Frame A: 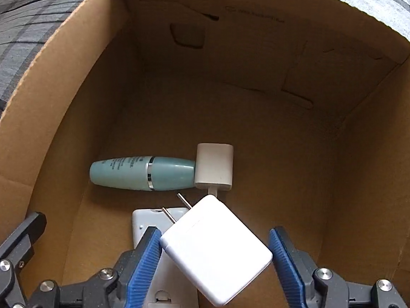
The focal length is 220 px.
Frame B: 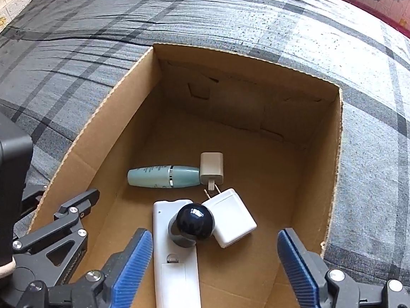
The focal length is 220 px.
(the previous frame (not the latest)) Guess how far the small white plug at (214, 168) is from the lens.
That's 0.151 metres.
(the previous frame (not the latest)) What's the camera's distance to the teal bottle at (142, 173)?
0.152 metres or so.
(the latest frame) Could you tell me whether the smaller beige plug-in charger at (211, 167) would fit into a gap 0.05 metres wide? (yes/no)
Yes
